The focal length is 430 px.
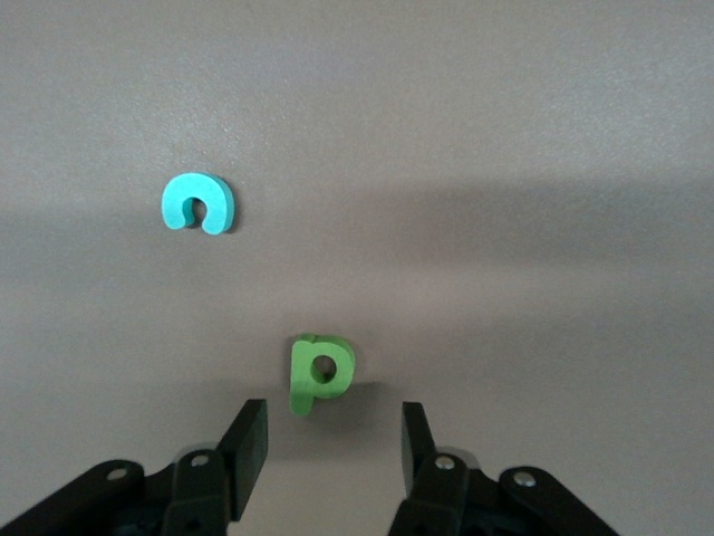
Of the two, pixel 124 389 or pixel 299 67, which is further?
pixel 124 389

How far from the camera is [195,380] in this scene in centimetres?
17.9

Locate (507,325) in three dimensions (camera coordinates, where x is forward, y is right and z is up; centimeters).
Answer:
(16.8, 5.7, -2.1)

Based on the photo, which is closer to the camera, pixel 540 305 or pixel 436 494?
pixel 436 494

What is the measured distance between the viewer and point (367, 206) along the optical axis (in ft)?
0.529

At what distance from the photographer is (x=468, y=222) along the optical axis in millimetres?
161

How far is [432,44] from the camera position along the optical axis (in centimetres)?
14.9

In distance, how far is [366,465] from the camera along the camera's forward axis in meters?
0.184

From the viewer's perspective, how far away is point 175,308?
0.173m

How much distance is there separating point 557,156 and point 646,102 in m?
0.034

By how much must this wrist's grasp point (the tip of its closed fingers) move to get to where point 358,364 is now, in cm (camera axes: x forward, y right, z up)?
(1.0, 1.0, 2.5)

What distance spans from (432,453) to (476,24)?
0.140 meters

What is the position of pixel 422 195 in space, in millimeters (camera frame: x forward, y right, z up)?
(159, 23, 28)

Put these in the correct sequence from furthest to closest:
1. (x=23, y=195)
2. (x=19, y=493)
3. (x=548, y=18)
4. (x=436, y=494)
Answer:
1. (x=19, y=493)
2. (x=23, y=195)
3. (x=548, y=18)
4. (x=436, y=494)

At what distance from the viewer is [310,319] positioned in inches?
6.75

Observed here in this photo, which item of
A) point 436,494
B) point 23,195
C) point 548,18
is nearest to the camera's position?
point 436,494

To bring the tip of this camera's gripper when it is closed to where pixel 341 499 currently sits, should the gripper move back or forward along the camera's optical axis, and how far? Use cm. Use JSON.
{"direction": "forward", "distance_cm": 2.4}

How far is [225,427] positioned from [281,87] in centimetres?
13.8

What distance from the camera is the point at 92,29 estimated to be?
6.00 inches

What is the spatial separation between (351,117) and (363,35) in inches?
1.09

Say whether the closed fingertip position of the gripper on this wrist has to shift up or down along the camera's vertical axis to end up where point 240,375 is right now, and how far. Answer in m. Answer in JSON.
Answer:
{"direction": "up", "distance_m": 0.020}

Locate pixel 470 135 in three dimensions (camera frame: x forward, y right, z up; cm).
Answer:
(15.4, 3.9, 4.9)

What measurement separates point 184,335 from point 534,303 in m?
0.140

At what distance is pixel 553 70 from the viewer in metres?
0.149

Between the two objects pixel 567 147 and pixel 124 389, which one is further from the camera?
pixel 124 389

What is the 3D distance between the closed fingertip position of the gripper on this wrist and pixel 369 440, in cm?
2.4

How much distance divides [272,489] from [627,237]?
178mm
